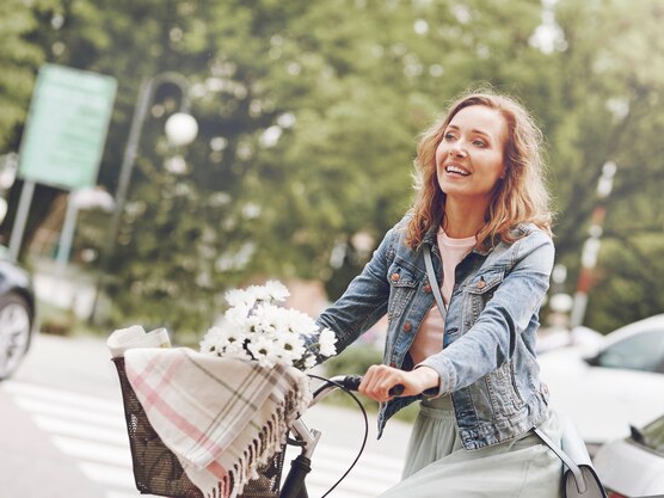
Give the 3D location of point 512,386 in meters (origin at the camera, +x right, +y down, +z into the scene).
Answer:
(0.43, 0.33, 2.92)

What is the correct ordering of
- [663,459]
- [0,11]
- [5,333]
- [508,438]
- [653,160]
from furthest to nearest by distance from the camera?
1. [653,160]
2. [0,11]
3. [5,333]
4. [663,459]
5. [508,438]

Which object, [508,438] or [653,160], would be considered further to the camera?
[653,160]

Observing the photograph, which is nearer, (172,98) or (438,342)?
(438,342)

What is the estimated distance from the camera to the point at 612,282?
30382 millimetres

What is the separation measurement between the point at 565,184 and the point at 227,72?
25.5ft

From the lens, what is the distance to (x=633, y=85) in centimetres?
2697

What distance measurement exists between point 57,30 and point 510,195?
23191 mm

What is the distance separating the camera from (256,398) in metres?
2.59

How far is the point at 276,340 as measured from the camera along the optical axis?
2640mm

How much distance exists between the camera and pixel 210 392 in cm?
259

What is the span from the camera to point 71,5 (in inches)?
974

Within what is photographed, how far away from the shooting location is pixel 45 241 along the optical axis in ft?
173

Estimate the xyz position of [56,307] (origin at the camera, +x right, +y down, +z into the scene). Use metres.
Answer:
(-5.37, 1.14, 23.79)

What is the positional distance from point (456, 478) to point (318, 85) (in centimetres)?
2351

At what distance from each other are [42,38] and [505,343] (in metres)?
23.3

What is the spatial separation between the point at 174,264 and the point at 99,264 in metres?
1.87

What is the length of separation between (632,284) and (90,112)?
1545 cm

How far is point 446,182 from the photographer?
3101 mm

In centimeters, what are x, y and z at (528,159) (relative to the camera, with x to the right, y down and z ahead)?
(51, -23, 315)

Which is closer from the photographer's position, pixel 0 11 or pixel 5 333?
pixel 5 333

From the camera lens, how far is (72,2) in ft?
80.9

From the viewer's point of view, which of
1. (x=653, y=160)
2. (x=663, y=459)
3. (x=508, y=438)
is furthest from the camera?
(x=653, y=160)
